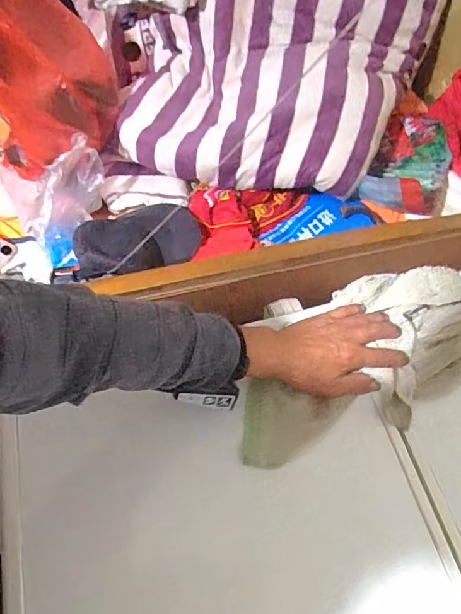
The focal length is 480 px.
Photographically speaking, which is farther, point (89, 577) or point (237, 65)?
point (237, 65)

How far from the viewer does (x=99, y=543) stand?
759mm

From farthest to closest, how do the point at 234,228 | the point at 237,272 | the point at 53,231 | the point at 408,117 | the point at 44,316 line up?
the point at 408,117, the point at 234,228, the point at 53,231, the point at 237,272, the point at 44,316

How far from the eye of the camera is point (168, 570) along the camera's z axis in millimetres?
759

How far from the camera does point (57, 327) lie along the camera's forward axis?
35.3cm

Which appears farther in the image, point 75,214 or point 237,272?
point 75,214

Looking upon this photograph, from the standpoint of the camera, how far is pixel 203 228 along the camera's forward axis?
1.00 meters

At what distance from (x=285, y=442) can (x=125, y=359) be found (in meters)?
0.22

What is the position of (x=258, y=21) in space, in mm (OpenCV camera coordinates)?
(61, -624, 1043)

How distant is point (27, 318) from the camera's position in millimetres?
335

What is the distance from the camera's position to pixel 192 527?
76.8cm

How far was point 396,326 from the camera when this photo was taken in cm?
58.1

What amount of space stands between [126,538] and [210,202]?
0.63 metres

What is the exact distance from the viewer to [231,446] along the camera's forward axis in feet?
2.53

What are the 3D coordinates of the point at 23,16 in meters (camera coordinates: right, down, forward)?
(-0.363, -0.510, 0.844)

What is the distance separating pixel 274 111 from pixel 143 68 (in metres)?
0.40

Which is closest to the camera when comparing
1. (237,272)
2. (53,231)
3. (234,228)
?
(237,272)

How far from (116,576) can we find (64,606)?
81mm

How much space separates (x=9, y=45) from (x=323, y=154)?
61.1 cm

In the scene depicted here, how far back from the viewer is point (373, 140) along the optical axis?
954 millimetres

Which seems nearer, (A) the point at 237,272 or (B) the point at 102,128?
(A) the point at 237,272

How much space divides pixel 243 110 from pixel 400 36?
382mm

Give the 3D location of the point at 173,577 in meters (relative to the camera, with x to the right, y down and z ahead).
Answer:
(-0.087, 0.417, 0.757)
